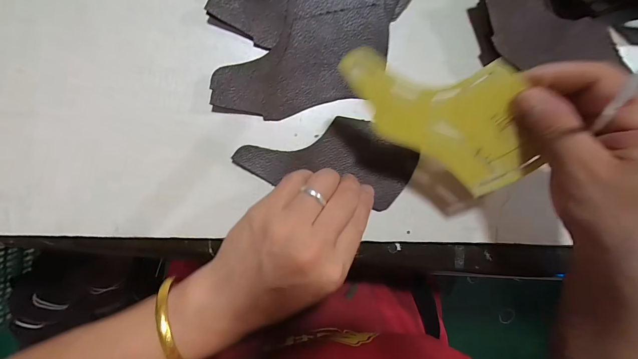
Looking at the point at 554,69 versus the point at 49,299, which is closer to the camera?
the point at 554,69

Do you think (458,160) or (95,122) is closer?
(458,160)

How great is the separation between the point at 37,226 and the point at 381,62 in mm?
285

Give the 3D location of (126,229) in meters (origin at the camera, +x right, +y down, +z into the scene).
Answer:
(-0.156, 0.041, 0.247)

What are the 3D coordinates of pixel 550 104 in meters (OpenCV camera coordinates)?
(0.136, -0.044, 0.180)

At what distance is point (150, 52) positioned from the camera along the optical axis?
9.74 inches

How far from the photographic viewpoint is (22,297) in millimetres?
753

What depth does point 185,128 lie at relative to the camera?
9.94 inches

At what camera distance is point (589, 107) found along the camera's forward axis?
173mm

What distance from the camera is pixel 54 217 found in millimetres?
240

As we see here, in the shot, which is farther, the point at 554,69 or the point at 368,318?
the point at 368,318

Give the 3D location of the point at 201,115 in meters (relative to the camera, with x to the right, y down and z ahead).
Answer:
(-0.097, -0.053, 0.252)

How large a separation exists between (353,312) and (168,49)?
11.76 inches

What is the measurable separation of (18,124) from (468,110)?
335 mm

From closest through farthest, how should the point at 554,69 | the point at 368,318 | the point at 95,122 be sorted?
the point at 554,69
the point at 95,122
the point at 368,318

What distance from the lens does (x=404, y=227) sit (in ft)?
0.865

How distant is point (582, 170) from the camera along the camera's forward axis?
171 millimetres

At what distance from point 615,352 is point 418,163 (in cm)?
18.9

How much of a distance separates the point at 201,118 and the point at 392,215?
7.09 inches

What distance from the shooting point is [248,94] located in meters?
0.248

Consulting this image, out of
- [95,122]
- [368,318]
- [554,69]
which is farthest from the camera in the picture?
[368,318]

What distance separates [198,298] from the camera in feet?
0.651

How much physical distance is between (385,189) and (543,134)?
0.115 meters
